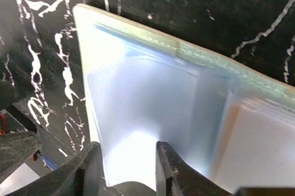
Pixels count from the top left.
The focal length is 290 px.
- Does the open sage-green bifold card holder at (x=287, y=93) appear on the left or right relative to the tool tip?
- Right!
